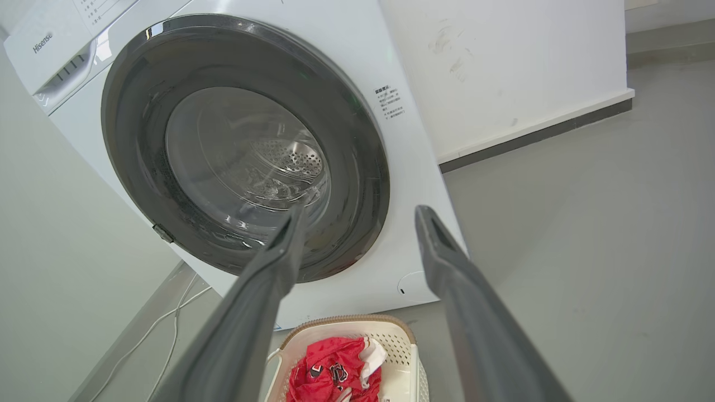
Input: How far apart are point (511, 54) and point (430, 157) in real space, point to point? No need to be exact. Tell me briefly.
Output: Around 676 mm, point to point.
Input: Which is at less depth: point (430, 157) or point (511, 54)? Answer in a sentence.
Output: Pretty sure it's point (430, 157).
Input: Determine the distance from point (333, 15) to point (577, 338). No need to be exact. Answer in a sentence.
Output: The distance is about 666 mm.
Input: Estimate how far from the lens point (256, 172) is. No need to be exact. Answer in a sentence.
Output: It's 559 mm away.
Input: between point (333, 15) and point (502, 66) which is further from camera
Answer in a sentence.
Output: Point (502, 66), it's more distant.
Input: Between point (510, 166) and point (502, 66), how far is it? No need to be exact. Tell me briefly.
Output: Looks like 328 mm.
Input: How much distance separates the camera from point (510, 166)? No need to be exact. Tell me briefly.
Output: About 951 mm from the camera.
